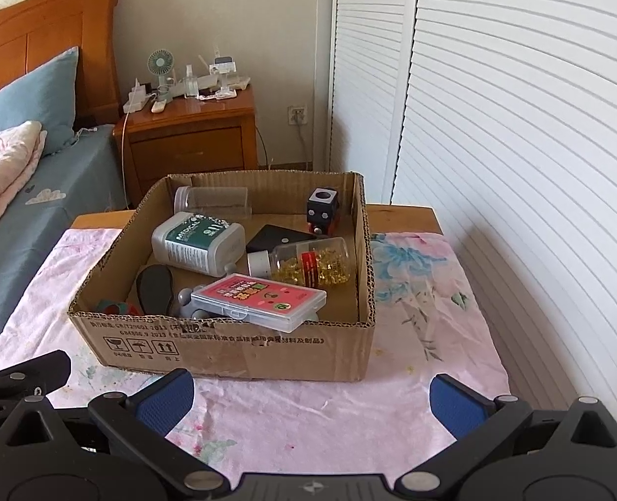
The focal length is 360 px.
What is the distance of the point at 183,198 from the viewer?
416 mm

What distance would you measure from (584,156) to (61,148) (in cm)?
132.5

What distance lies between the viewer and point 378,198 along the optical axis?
1050mm

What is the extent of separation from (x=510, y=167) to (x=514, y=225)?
0.262 ft

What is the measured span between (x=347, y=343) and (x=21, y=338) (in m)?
0.371

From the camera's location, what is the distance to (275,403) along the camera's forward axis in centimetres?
28.0

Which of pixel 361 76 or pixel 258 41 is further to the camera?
pixel 258 41

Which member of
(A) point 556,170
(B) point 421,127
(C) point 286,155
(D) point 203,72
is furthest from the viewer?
(C) point 286,155

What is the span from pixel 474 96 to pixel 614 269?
13.34 inches

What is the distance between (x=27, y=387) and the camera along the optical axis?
0.342 ft

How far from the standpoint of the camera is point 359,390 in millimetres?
288

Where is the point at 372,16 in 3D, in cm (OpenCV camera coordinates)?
(17.3, -66.8, 87.1)

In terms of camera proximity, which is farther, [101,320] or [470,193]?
[470,193]

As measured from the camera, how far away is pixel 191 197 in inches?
16.58

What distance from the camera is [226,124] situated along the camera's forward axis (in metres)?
1.115

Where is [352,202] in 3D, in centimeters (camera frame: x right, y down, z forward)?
(5.6, -6.1, 45.9)

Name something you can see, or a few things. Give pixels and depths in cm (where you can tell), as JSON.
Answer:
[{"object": "pink floral cloth", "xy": [315, 420], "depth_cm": 26.8}, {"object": "flat black case", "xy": [275, 237]}, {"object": "clear jar", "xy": [217, 200]}, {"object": "open cardboard box", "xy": [236, 346], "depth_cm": 26.3}, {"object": "pink card case", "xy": [259, 302], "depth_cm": 24.9}, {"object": "white medicine bottle", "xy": [197, 242], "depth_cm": 34.9}]

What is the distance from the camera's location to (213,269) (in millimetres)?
353
